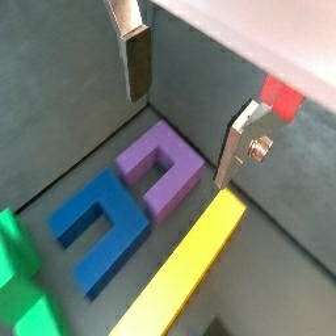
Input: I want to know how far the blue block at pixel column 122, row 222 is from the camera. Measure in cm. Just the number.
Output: 27.4
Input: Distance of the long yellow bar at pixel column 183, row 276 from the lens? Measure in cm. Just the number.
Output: 23.6
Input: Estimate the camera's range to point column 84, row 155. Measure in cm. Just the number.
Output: 35.6
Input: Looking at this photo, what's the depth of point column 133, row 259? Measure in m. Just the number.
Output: 0.282
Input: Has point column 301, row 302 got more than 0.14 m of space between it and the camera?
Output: yep
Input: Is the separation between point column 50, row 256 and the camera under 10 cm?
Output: nope
